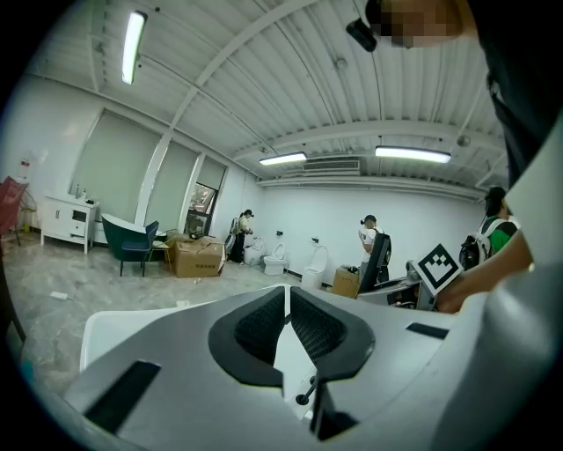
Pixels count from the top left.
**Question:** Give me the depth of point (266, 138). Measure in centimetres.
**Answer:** I'd say 258.1 centimetres.

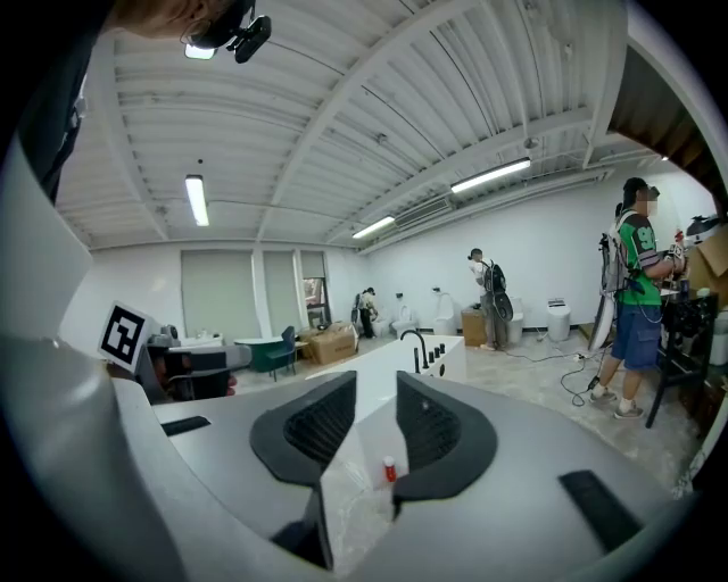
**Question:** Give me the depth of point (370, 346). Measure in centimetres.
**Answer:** I'd say 388.8 centimetres.

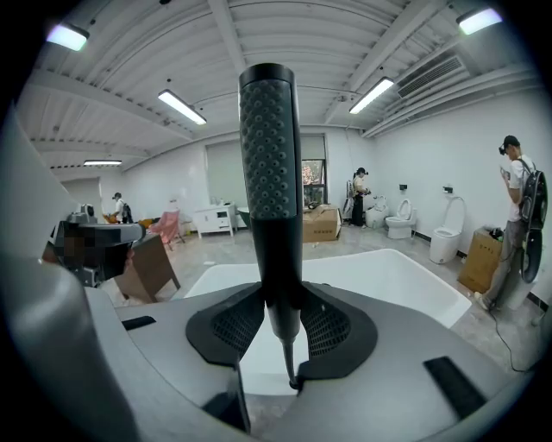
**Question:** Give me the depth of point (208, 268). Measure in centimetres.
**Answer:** I'd say 192.1 centimetres.

